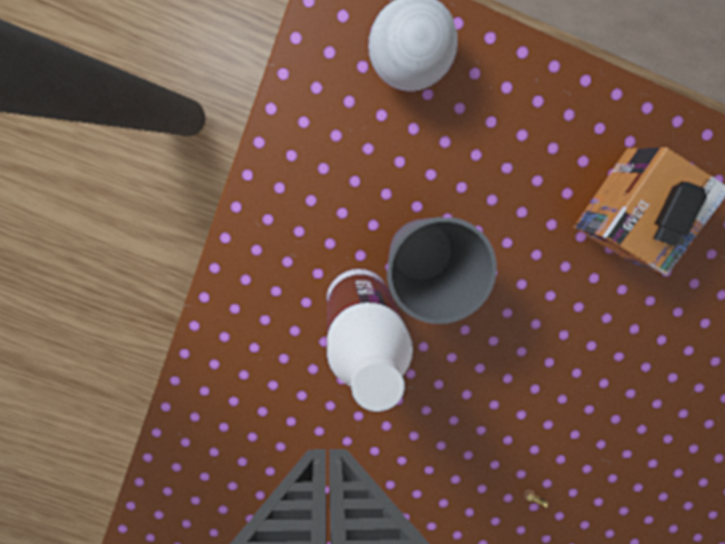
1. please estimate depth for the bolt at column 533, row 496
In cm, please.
52 cm.
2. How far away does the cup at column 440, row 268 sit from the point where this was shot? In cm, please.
47 cm.
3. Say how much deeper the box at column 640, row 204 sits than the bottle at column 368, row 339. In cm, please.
9 cm.
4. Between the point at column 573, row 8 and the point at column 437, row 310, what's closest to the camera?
The point at column 437, row 310.
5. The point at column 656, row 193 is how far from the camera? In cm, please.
41 cm.
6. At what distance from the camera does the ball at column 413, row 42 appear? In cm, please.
36 cm.
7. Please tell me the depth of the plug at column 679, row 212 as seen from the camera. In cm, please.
41 cm.
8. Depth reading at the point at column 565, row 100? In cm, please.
45 cm.
